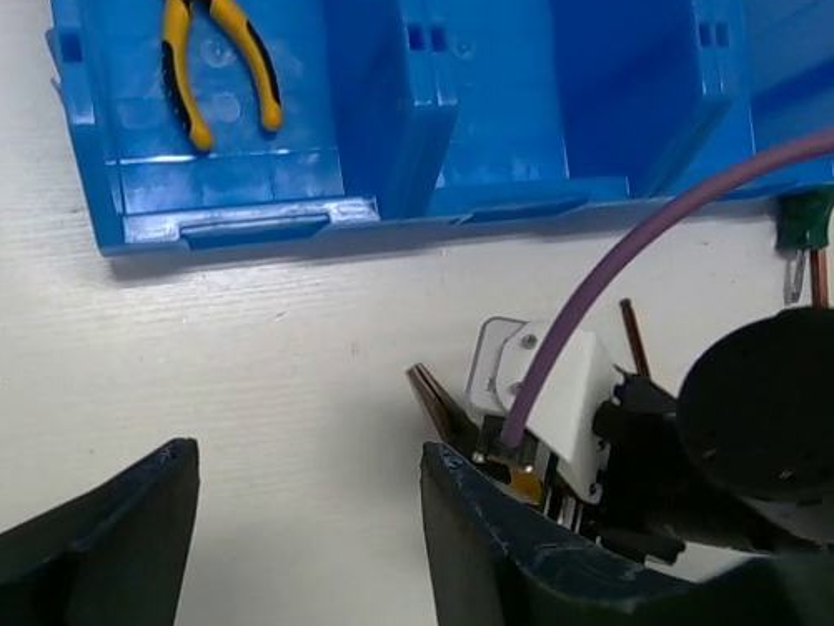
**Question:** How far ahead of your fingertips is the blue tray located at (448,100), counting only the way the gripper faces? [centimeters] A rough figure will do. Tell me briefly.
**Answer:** 19 cm or so.

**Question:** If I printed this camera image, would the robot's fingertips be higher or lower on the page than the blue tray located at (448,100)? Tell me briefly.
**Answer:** The robot's fingertips are lower in the camera image.

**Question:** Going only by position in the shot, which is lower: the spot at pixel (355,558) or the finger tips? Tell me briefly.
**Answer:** In the shot, the spot at pixel (355,558) appears lower than the finger tips.

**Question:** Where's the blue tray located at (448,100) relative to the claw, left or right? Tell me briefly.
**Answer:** Looks like right.

